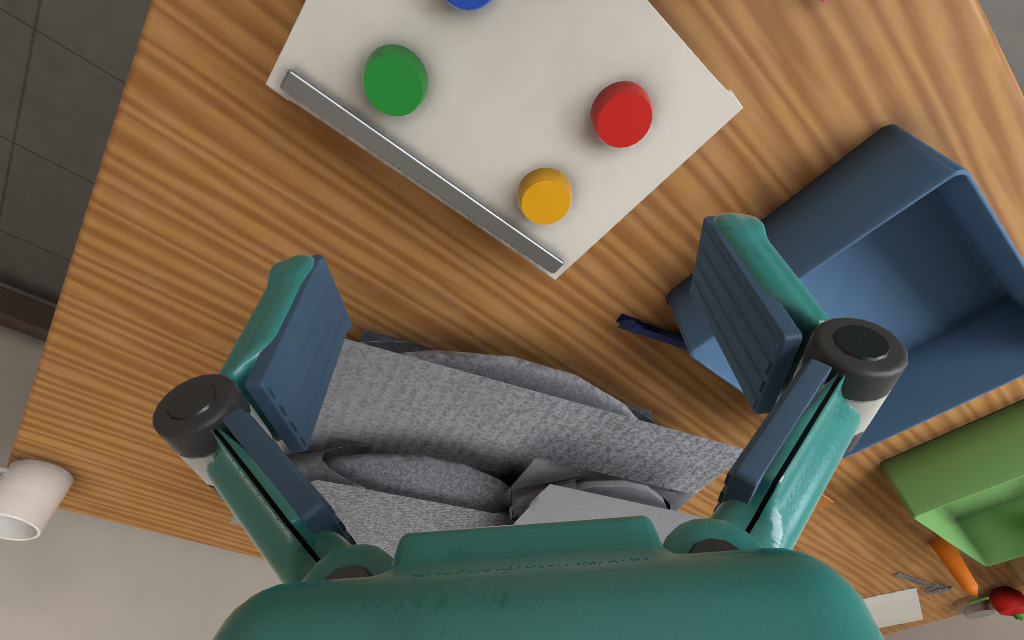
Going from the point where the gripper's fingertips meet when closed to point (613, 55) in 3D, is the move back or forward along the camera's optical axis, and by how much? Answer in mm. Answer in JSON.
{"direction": "forward", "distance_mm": 235}

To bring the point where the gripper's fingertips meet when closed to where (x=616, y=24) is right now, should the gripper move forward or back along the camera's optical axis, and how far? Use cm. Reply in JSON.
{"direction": "forward", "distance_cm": 22.2}

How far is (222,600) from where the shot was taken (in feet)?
4.35

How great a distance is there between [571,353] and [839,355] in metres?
0.58

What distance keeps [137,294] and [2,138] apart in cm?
102.7

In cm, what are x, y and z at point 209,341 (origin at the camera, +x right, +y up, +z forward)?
(-38.0, -2.7, 63.0)

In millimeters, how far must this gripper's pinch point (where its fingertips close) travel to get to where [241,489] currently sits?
80

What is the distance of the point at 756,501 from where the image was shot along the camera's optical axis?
7.6 centimetres

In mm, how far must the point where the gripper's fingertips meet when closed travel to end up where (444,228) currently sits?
411

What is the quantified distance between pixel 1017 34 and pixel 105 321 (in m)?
1.76

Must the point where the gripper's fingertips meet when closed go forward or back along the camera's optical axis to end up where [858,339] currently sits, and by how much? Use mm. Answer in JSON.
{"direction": "back", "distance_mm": 46}

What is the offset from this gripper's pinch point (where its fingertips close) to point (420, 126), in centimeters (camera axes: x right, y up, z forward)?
(-7.4, 14.2, 26.6)

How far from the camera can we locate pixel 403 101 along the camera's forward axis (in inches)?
14.60

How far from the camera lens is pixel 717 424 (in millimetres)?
785

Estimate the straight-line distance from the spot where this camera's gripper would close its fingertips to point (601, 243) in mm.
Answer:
433

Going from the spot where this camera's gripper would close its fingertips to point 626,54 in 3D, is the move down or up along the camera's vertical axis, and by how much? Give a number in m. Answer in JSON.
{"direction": "up", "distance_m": 0.183}

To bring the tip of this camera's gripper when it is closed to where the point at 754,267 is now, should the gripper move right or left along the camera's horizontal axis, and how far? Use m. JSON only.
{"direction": "right", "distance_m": 0.051}

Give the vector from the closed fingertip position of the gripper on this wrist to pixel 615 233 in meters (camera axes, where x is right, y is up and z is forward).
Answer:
(0.111, 0.080, 0.408)

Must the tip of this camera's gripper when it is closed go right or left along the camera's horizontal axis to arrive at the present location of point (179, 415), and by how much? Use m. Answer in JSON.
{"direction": "left", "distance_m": 0.061}

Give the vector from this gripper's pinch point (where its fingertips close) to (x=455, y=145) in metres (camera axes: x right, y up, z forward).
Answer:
(-0.047, 0.130, 0.277)
